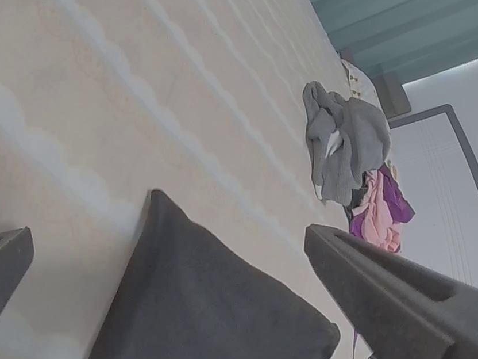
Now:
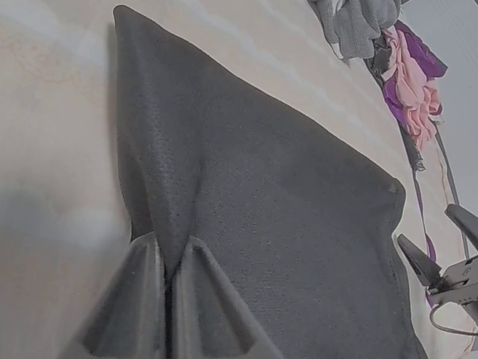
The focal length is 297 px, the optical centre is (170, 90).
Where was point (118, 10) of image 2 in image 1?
[153, 193]
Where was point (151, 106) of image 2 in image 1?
[166, 281]
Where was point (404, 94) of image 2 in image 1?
[368, 231]
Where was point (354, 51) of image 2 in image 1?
[333, 196]
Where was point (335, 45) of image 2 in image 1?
[318, 186]
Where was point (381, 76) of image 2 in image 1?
[352, 210]
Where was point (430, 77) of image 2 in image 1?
[395, 221]
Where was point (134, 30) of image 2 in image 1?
[161, 212]
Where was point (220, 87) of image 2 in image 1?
[216, 255]
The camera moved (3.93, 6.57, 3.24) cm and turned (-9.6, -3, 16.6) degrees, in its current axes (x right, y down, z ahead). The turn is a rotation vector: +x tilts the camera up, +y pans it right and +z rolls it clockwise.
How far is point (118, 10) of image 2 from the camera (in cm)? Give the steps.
In image 1: (153, 193)
Lens distortion: small
Without the rotation = (153, 193) rotated by (9.6, 3, -16.6) degrees = (191, 139)
Disparity in y = 139 − 10 = 129 px
Pixels from centre = 139 − 90 = 49 px
Depth = (focal length × move down − pixels from centre × move ahead) / disparity = (297 × 6.57 − 49 × 3.24) / 129 = (1951.29 − 158.76) / 129 = 1792.53 / 129 = 13.9 cm
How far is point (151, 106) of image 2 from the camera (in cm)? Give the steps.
In image 1: (166, 281)
Lens distortion: too large to triangulate
Estimated depth ≈ 12.4 cm
